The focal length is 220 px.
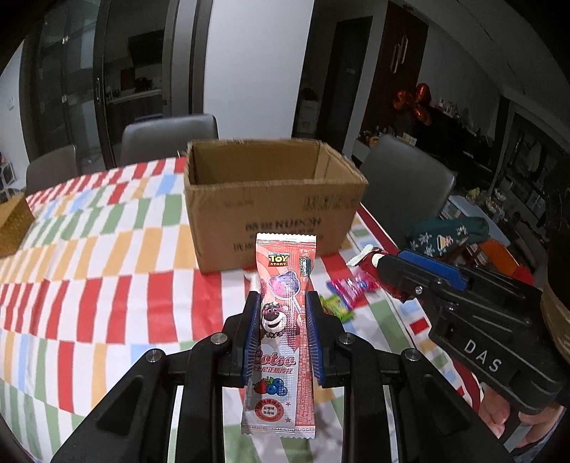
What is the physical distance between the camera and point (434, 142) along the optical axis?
2275 millimetres

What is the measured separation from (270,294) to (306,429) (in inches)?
2.99

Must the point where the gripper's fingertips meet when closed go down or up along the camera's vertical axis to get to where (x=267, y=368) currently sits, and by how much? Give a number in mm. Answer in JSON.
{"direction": "down", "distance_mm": 28}

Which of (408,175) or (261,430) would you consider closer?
(261,430)

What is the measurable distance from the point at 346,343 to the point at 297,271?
0.194 feet

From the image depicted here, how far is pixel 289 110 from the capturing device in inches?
49.41

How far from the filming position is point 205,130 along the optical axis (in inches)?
26.15

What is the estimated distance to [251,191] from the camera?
0.230m

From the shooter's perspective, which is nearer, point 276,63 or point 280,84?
point 276,63

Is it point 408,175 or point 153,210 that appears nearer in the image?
point 153,210

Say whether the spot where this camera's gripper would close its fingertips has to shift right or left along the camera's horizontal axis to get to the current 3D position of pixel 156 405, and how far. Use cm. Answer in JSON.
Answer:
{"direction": "left", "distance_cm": 4.0}

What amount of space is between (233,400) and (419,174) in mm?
817

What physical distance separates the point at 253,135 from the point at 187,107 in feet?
1.618

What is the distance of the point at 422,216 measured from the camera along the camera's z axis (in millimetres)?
645

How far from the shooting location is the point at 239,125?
4.102 feet

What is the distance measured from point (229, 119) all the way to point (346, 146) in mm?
1879

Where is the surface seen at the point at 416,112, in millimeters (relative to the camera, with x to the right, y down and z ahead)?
(1542, -1494, 1826)

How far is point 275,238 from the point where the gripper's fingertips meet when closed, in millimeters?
39

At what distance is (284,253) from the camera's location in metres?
0.136

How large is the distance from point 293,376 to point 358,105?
2832 millimetres

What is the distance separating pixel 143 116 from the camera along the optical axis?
234.3 cm

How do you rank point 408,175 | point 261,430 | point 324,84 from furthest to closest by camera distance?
1. point 324,84
2. point 408,175
3. point 261,430

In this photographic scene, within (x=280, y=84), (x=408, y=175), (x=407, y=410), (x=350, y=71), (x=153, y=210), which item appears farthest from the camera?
(x=350, y=71)

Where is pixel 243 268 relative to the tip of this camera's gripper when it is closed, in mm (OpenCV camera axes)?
(-58, 5, 197)

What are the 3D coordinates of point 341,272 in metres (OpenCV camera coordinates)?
(0.098, 0.049, 0.351)

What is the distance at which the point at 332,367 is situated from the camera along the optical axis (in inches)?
2.72

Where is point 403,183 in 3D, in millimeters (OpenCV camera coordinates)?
(443, -216, 696)
